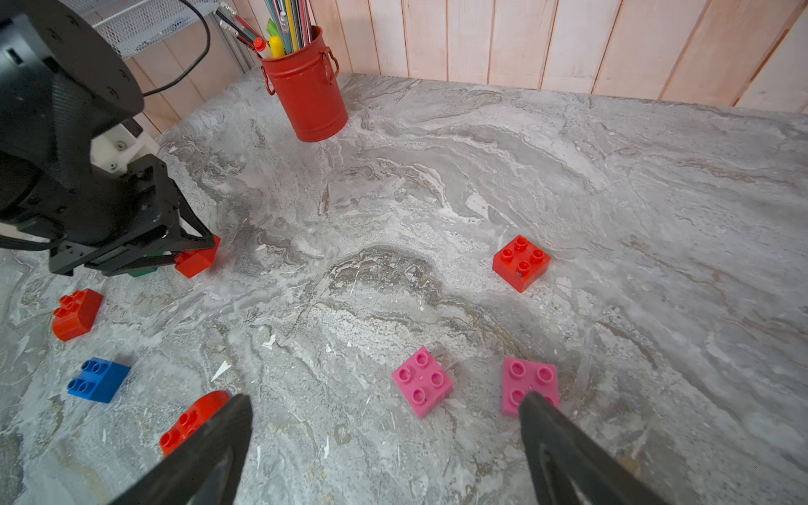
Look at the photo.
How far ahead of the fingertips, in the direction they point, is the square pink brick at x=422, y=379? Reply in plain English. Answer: Approx. 3.2 in.
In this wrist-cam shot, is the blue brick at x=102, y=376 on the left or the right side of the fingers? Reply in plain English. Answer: Left, no doubt.
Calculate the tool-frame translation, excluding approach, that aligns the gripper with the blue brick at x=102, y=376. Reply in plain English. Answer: Move 10.9 in left and 5.3 in down.
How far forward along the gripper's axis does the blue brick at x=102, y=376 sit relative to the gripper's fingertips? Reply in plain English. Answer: Looks like 5.0 in.
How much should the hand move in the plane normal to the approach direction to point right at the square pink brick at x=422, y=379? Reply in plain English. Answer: Shift 0.9 in right and 3.2 in down.
